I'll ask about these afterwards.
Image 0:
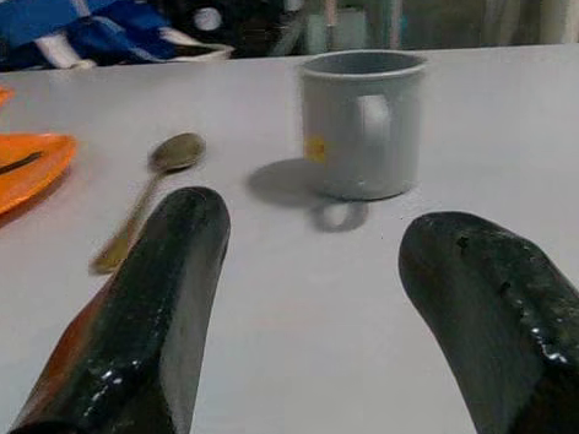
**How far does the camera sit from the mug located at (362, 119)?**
11.0 in

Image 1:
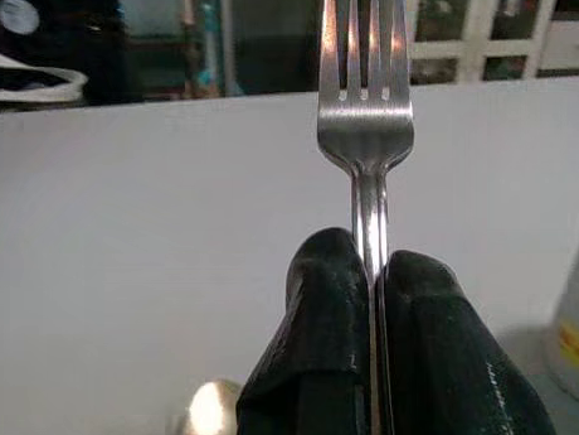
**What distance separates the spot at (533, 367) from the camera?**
9.7 in

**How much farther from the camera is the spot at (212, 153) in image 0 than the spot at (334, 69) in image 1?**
10.2 in

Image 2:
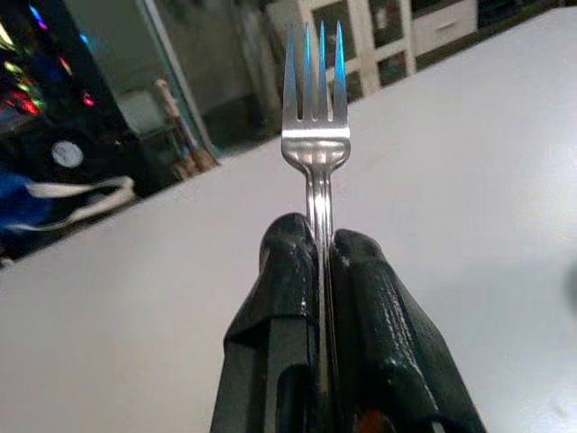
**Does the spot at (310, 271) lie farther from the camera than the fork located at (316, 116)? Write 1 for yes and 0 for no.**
0

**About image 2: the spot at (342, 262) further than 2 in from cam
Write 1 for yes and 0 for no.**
1

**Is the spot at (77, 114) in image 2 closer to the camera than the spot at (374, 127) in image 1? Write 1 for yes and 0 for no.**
0

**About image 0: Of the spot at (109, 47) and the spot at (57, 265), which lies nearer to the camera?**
The spot at (57, 265)

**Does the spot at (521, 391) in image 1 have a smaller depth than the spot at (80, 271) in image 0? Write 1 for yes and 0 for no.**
1

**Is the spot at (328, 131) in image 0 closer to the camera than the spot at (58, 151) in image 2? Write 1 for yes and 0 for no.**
1

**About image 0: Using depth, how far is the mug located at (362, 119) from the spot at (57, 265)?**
7.2 in

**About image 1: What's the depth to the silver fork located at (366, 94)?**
5.2 in

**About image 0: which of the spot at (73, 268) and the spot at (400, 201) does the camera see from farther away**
The spot at (400, 201)

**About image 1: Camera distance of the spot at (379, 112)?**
5.1 in

